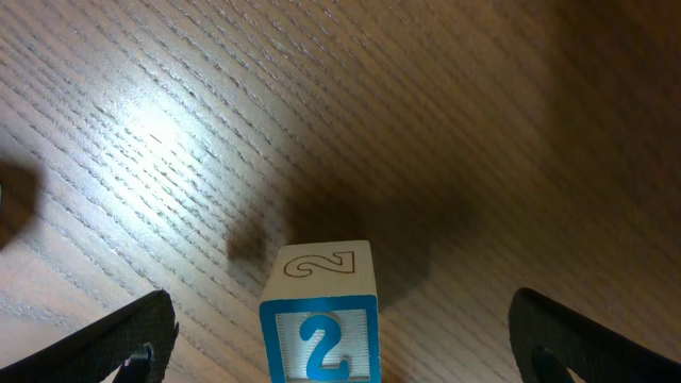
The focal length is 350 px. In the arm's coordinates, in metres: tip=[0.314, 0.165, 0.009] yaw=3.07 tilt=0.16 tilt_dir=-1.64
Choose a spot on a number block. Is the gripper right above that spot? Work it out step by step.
Number block: pixel (317, 302)
Going straight down, the gripper lands at: (336, 316)
Offset right in the picture ≈ -0.005 m
Offset up in the picture ≈ 0.010 m
Picture right, in the arm's axes = (cos(yaw), sin(yaw)) = (cos(3.07), sin(3.07)) = (-0.997, 0.072)
Picture up, in the arm's axes = (-sin(yaw), cos(yaw)) = (-0.072, -0.997)
Move = offset right × picture right + offset up × picture up = -0.005 × (-0.997, 0.072) + 0.010 × (-0.072, -0.997) = (0.004, -0.010) m
New position = tip + move = (0.314, 0.165) + (0.004, -0.010) = (0.318, 0.155) m
Distance to move = √(0.004² + (-0.010)²) = 0.011 m
Lined up (within 0.02 m)? 0.011 < 0.02, so yes
